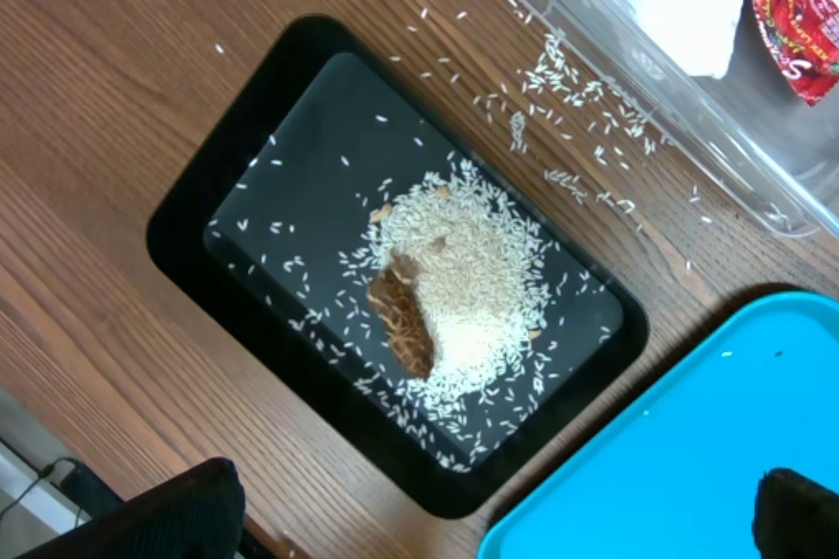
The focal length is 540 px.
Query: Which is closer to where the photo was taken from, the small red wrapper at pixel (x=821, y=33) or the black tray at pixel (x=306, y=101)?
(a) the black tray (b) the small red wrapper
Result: b
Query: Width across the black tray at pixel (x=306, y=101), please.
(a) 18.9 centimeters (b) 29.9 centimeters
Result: a
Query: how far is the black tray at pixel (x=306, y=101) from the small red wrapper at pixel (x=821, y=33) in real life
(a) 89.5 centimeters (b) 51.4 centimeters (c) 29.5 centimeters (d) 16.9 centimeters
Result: c
